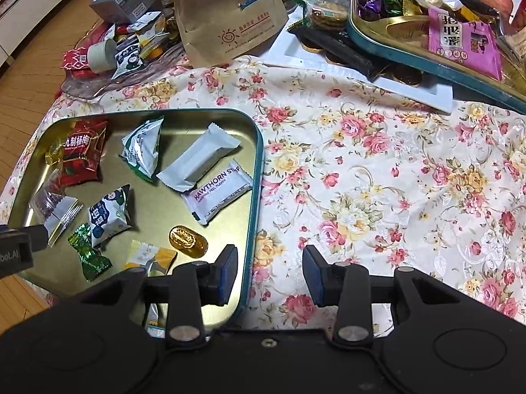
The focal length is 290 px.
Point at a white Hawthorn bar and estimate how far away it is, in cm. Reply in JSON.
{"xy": [221, 188], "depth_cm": 26.8}
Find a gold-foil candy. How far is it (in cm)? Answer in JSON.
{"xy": [187, 241], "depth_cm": 24.8}
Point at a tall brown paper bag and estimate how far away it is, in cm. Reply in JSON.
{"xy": [225, 1], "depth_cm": 30.5}
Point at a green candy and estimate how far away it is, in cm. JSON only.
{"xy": [88, 252], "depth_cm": 24.8}
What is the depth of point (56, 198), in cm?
26.3
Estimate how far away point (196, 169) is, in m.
0.27
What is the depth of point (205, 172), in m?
0.29
